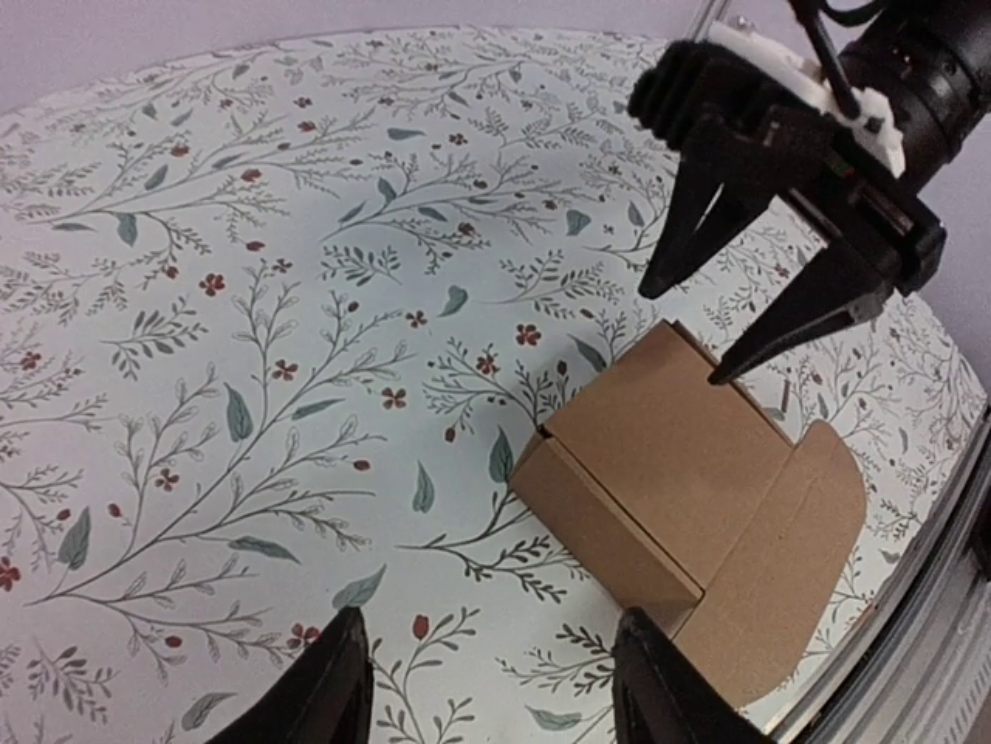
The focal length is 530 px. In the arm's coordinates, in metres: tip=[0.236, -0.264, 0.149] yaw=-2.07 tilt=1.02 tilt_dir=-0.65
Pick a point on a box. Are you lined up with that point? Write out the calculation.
Box: at (714, 526)
Spot straight below the gripper: (413, 651)
Offset right in the picture ~ 0.123 m
Offset up in the picture ~ 0.049 m
Picture right, in the arm's axes = (cos(yaw), sin(yaw)) = (cos(-2.07), sin(-2.07)) = (-0.479, -0.878)
Picture up, in the arm's axes = (-sin(yaw), cos(yaw)) = (0.878, -0.479)
Move = offset right * picture right + offset up * picture up = 0.123 * (-0.479, -0.878) + 0.049 * (0.878, -0.479) = (-0.016, -0.131) m
New position = tip + move = (0.236, -0.264) + (-0.016, -0.131) = (0.220, -0.395) m
Length of the move = sqrt((-0.016)**2 + (-0.131)**2) = 0.132 m
Lined up (within 0.02 m)? 0.132 >= 0.02, so no
